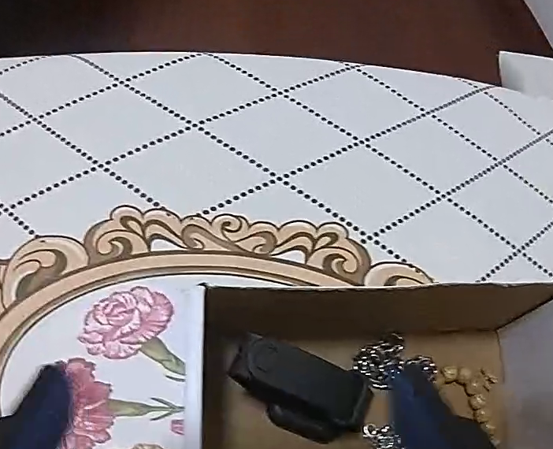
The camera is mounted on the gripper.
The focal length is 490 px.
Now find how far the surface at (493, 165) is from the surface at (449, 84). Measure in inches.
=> They're about 2.9 in apart.
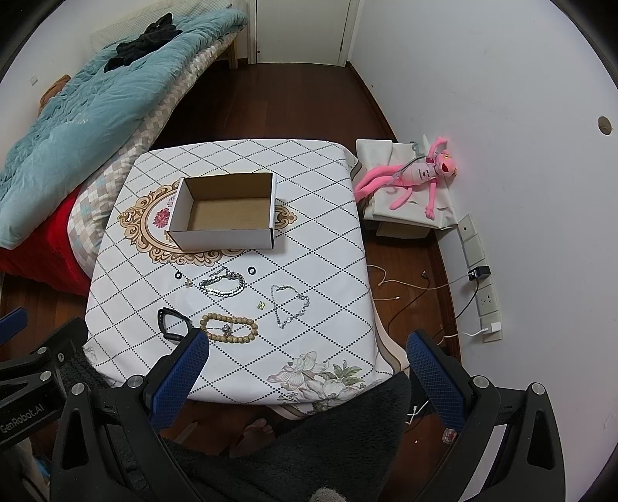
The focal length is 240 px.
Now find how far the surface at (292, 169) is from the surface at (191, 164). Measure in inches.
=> They're about 9.8 in apart.
